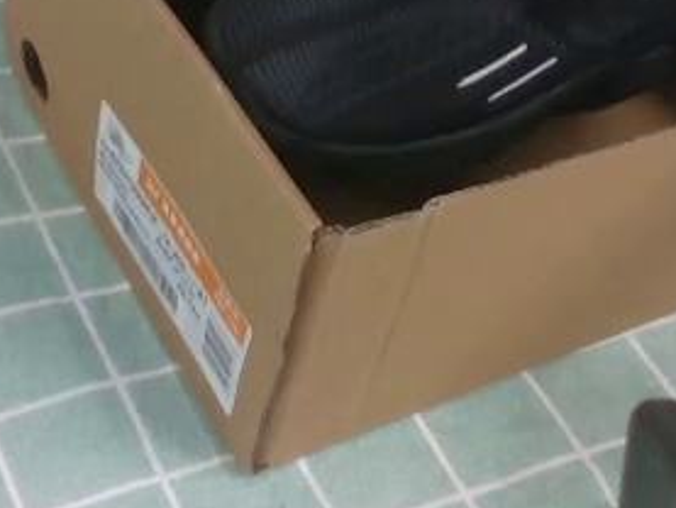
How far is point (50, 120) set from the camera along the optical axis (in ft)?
1.786

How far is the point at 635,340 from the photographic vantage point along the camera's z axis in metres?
0.557

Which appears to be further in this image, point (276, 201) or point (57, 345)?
point (57, 345)

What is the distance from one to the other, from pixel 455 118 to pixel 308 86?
5.0 centimetres

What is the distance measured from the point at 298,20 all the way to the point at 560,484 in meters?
0.179

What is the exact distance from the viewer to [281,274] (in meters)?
0.411

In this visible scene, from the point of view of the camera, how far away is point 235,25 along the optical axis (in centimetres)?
49.0

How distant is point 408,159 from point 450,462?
103 millimetres

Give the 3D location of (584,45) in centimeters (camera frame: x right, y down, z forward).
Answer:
(7.9, -6.8, 48.6)

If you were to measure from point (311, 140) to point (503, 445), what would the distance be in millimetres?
125

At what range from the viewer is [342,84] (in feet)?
1.580

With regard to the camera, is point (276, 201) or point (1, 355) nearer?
point (276, 201)

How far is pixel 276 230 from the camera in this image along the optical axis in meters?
0.404

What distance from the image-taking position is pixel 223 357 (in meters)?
0.469

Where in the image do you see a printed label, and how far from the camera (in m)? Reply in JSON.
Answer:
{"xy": [172, 247], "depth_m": 0.475}

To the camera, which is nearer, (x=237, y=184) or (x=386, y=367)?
(x=237, y=184)

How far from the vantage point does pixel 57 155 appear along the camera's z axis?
549 mm

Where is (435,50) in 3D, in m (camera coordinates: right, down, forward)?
(0.031, -0.066, 0.481)
